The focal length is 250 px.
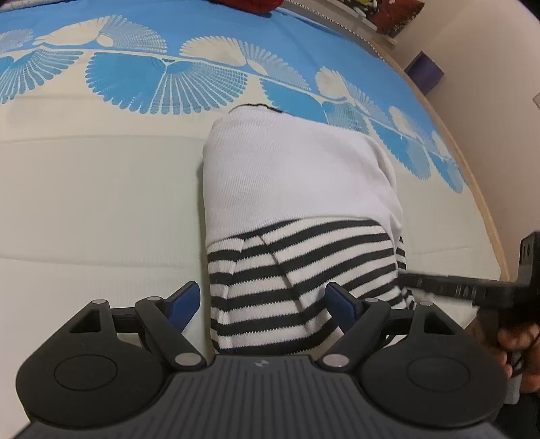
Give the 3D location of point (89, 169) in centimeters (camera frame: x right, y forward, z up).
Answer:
(-18.3, 21.1, 6.0)

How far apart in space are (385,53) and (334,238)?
155.8cm

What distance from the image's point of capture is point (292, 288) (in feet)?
0.515

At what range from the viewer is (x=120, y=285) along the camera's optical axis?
18.3 centimetres

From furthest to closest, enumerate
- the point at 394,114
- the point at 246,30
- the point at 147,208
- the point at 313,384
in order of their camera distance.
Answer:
the point at 394,114
the point at 246,30
the point at 147,208
the point at 313,384

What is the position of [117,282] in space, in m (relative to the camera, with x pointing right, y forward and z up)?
(-0.124, 0.183, -0.047)

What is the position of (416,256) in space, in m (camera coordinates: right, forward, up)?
(0.269, 0.389, -0.052)

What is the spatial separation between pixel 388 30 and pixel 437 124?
2.549ft

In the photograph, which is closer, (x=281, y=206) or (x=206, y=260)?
(x=281, y=206)

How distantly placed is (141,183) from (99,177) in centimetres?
4.7

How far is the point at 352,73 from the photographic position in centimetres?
66.8

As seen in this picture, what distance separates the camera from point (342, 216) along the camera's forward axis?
190 millimetres

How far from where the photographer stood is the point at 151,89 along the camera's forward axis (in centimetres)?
29.5

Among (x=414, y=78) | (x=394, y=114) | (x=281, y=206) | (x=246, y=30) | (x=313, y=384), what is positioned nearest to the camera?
(x=313, y=384)

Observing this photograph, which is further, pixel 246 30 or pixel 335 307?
pixel 246 30

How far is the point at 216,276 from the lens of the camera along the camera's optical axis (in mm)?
163

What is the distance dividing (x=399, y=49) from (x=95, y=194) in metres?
1.812

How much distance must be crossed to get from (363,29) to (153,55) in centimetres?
141.6

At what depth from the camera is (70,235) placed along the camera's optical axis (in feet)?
0.584

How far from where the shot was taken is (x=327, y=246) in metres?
0.175

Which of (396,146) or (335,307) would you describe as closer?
(335,307)

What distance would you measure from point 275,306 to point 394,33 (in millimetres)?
1778

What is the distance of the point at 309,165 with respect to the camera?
0.202 metres
